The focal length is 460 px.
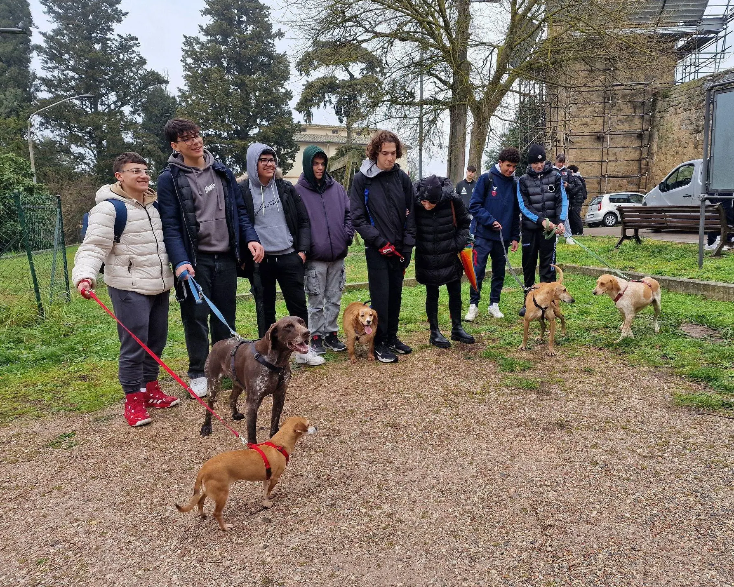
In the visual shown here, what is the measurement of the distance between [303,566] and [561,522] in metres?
1.32

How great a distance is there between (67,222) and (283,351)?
2847 cm

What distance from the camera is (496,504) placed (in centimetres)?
256

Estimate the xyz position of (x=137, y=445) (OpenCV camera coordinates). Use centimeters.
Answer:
(-173, 114, 348)

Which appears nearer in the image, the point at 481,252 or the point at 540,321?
the point at 540,321

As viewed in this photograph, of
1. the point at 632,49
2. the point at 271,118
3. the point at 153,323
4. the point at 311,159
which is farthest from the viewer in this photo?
the point at 271,118

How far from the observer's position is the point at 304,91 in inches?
726

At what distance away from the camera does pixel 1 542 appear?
8.10ft

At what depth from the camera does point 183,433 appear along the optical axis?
3.62 metres

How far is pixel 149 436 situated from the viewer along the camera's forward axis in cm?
362

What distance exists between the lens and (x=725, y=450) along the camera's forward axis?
2.96 meters

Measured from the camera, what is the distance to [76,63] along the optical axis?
4284 cm

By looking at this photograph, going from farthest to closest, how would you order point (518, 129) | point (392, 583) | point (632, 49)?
point (518, 129)
point (632, 49)
point (392, 583)

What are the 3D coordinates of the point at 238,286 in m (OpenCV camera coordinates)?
(-2.94, -0.17, 10.55)

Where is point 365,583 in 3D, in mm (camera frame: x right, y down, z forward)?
(-8, 1292, 2059)

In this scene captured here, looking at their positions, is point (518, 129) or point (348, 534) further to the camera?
point (518, 129)

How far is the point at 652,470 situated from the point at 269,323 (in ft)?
11.6

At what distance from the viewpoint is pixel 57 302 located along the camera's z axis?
25.8ft

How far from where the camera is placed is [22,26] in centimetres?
4412

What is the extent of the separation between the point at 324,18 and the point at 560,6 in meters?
7.15

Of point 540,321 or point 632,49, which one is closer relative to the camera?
point 540,321

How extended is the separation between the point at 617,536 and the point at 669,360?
9.71ft

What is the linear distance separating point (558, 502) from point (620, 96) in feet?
97.5
